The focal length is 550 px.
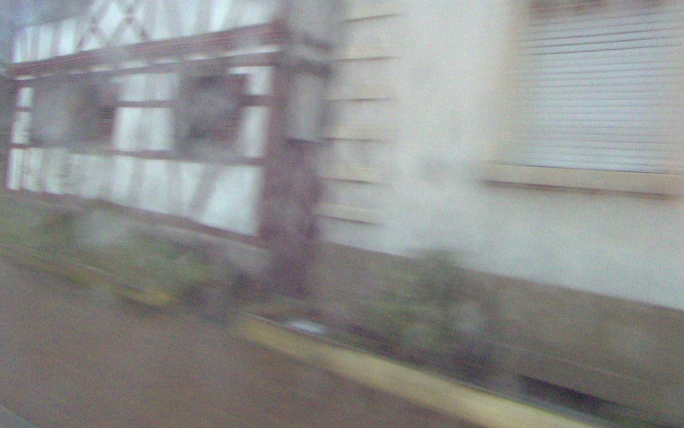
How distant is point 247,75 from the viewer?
6.76 m

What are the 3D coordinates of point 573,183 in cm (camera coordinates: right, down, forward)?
(166, -21, 389)

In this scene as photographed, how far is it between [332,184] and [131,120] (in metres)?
4.30

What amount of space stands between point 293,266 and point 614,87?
143 inches

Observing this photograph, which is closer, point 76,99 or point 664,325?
point 664,325

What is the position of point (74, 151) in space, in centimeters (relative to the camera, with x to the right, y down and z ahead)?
(-449, -102, 947)

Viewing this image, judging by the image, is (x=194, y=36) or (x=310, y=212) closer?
(x=310, y=212)

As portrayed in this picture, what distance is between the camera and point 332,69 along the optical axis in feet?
22.1

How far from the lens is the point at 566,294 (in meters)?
3.94

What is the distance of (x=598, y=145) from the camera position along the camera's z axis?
13.1 ft

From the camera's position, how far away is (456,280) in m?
4.04

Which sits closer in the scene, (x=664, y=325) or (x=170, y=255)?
(x=664, y=325)

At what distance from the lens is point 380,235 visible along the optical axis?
5.04m

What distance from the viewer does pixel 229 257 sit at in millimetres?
6713

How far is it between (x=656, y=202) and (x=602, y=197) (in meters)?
0.34

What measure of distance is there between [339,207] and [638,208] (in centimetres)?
265

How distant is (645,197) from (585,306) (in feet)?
2.74

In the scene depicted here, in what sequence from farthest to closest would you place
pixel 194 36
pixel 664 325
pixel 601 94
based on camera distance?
pixel 194 36 → pixel 601 94 → pixel 664 325

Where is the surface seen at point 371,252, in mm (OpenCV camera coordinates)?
(273, 340, 5133)

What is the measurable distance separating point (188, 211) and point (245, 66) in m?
1.96

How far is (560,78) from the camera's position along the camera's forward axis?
13.7 ft

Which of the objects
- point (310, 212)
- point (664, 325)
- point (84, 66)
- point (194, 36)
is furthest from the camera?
point (84, 66)

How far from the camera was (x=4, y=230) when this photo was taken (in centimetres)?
799
